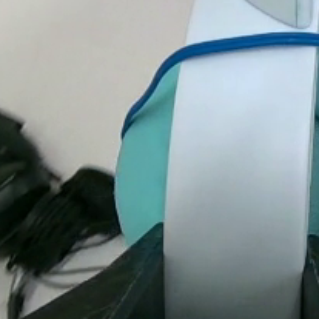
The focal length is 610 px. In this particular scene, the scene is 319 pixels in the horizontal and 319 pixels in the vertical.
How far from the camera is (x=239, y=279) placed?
0.377 feet

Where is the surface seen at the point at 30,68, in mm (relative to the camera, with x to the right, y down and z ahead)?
(-133, -95, 668)

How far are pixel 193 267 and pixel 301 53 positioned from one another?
0.05 metres

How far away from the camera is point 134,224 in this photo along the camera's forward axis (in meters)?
0.14

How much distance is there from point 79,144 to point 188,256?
1.703 ft

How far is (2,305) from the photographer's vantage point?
53.9 centimetres

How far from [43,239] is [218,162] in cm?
40.5

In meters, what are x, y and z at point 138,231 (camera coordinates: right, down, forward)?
(-0.004, 0.016, 0.140)

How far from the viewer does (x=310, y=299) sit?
4.03 inches

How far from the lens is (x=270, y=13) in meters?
0.12

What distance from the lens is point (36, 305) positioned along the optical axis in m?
0.54

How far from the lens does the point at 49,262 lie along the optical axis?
1.709ft

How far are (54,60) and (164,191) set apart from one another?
565 mm

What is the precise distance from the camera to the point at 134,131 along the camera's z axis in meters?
0.14

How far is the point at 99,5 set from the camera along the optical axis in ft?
2.38

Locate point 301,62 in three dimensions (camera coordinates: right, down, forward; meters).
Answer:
(0.028, -0.019, 0.117)
